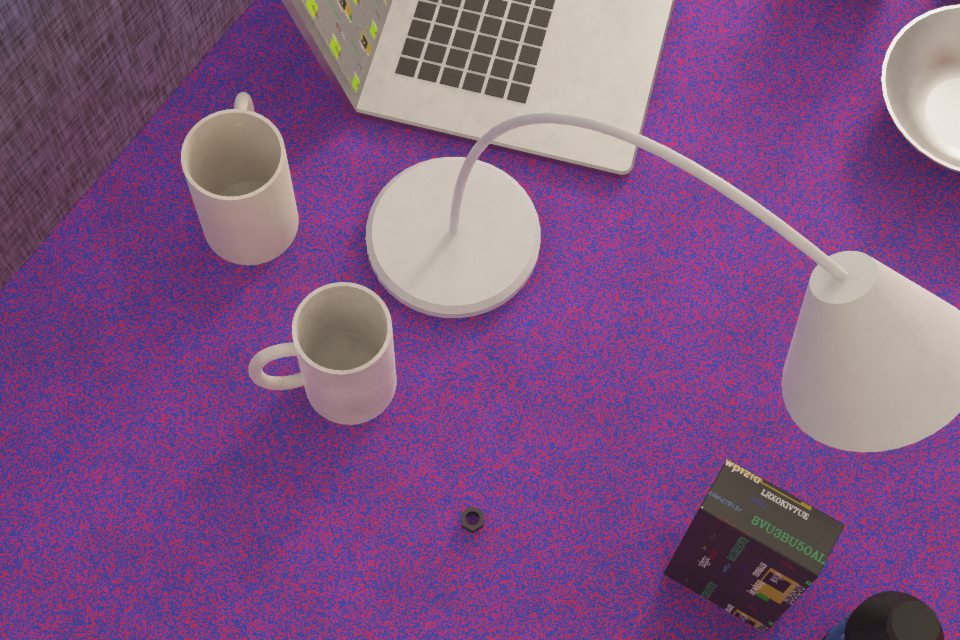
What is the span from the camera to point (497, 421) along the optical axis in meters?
1.165

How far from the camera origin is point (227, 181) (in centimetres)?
122.5

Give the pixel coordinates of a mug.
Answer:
(338,343)

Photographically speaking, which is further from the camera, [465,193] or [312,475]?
[465,193]

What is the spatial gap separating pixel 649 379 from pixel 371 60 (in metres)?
0.352

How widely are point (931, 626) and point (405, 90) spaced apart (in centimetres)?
59.3

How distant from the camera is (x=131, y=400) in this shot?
116.6 cm

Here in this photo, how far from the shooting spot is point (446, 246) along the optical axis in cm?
120.1

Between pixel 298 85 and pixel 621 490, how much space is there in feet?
1.414

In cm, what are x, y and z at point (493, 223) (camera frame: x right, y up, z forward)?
(1.1, 7.6, 121.0)

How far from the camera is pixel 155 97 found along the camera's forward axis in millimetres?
1511

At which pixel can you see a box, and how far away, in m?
[753,547], 0.967 m

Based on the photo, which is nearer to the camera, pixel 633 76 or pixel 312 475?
pixel 312 475

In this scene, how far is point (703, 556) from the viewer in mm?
1037

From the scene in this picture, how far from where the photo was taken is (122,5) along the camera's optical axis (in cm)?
136.3

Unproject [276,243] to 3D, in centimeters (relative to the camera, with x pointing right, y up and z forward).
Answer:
(-15.8, 5.9, 119.5)

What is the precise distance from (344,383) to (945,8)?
1.953 ft

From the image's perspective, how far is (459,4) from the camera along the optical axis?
1.295 metres
